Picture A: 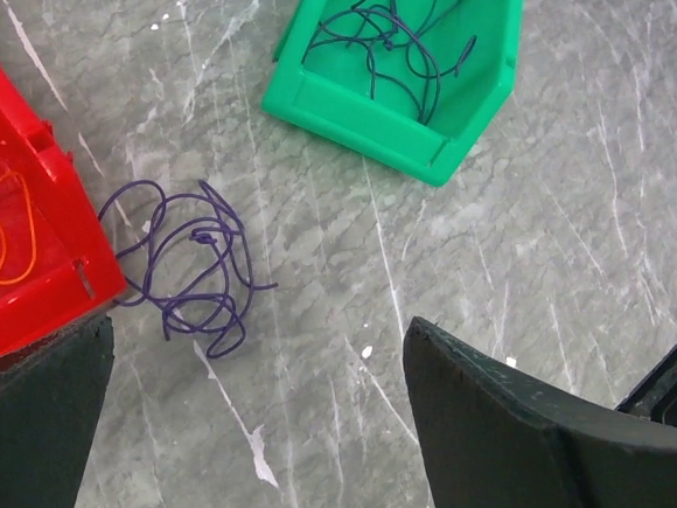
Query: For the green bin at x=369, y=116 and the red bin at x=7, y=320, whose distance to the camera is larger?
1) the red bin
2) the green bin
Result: 2) the green bin
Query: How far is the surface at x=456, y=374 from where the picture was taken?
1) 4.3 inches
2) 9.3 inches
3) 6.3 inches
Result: 1) 4.3 inches
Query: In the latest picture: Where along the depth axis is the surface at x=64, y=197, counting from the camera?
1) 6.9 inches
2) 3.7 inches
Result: 1) 6.9 inches
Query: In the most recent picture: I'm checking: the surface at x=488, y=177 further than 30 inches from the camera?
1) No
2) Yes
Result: 1) No
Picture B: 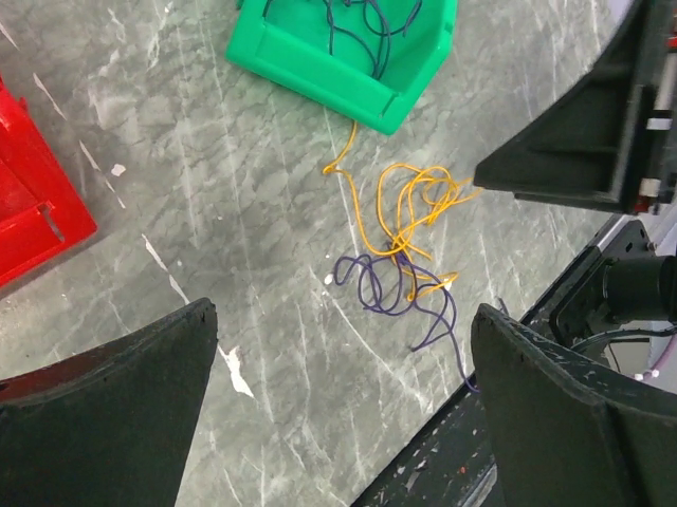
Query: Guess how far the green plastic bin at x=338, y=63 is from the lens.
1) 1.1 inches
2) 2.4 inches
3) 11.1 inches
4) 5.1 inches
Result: 3) 11.1 inches
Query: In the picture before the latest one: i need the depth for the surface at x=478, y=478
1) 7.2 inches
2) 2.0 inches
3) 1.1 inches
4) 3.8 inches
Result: 4) 3.8 inches
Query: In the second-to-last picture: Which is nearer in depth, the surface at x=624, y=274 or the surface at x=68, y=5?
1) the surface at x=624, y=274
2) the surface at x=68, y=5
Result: 2) the surface at x=68, y=5
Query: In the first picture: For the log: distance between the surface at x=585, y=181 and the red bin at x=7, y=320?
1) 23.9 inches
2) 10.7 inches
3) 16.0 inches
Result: 3) 16.0 inches
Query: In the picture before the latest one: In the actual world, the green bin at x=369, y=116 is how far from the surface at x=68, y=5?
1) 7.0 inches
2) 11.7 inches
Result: 1) 7.0 inches
